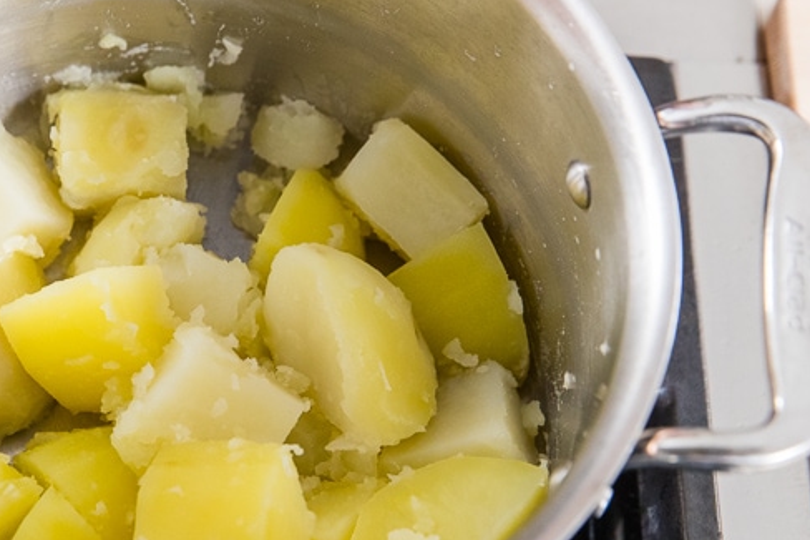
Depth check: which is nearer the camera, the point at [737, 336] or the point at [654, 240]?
point at [654, 240]
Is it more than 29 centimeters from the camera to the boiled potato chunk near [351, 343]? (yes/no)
Yes.
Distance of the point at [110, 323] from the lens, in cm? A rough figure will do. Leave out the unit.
46
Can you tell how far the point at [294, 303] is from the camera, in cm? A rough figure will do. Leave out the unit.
47
